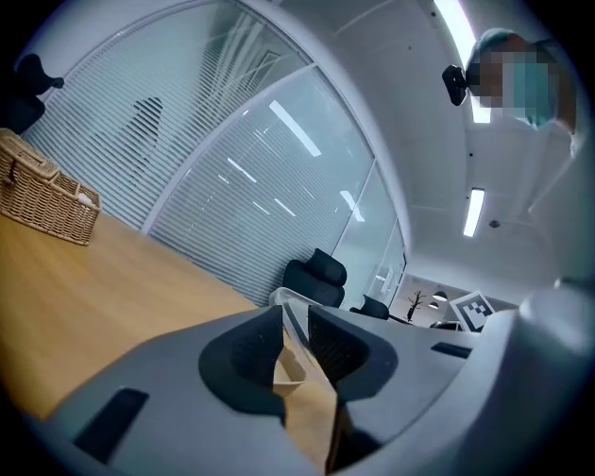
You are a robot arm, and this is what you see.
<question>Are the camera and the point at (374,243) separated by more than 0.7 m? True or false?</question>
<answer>True</answer>
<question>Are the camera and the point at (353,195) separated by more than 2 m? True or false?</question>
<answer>False</answer>
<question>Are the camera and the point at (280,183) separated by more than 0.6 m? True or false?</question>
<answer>True</answer>
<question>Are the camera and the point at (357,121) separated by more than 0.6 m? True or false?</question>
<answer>True</answer>
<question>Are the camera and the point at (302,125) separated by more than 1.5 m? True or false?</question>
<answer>False</answer>
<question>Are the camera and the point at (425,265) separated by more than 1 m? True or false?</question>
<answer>True</answer>
